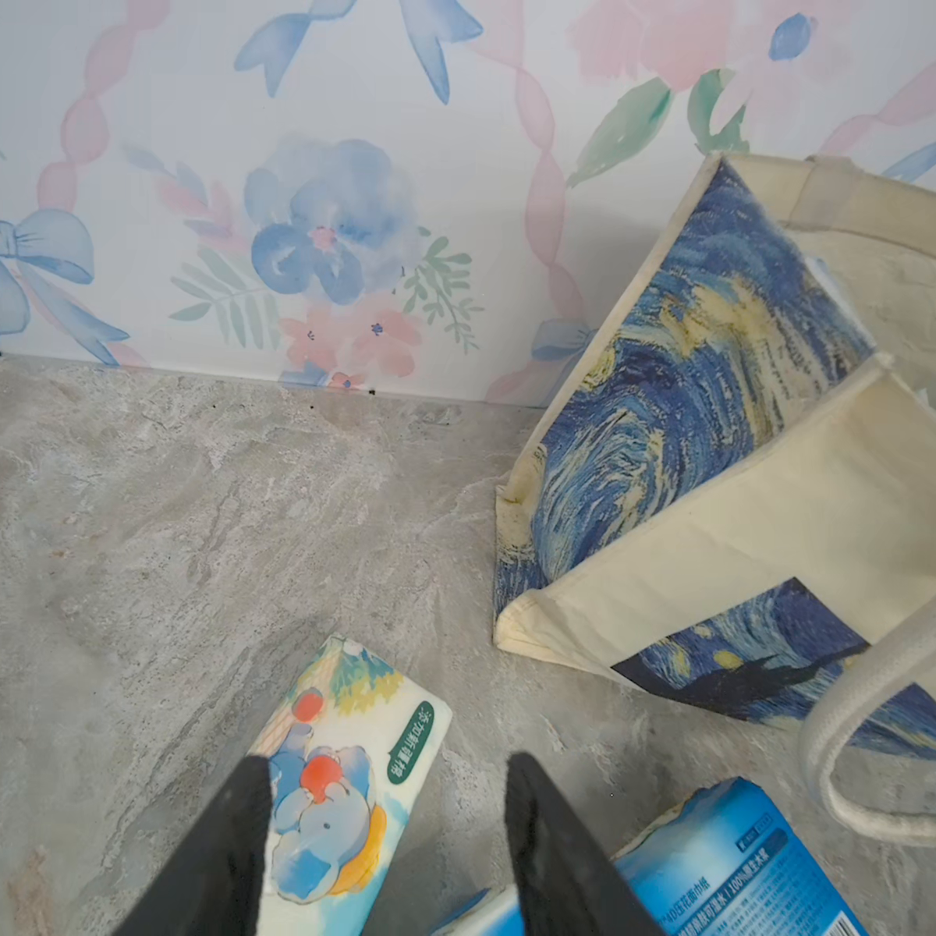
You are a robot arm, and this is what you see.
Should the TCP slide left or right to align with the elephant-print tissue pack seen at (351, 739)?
left
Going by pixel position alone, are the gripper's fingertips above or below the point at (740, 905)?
Above.
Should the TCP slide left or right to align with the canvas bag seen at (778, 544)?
right
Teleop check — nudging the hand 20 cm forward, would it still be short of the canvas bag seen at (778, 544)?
No.
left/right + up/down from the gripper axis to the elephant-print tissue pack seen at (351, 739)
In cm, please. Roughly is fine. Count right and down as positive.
[-2, 16]
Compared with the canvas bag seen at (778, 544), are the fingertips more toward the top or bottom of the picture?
Bottom.
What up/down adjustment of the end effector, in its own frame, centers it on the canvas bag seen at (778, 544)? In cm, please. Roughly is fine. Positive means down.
5
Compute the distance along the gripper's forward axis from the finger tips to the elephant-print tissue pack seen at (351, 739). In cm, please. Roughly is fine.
13
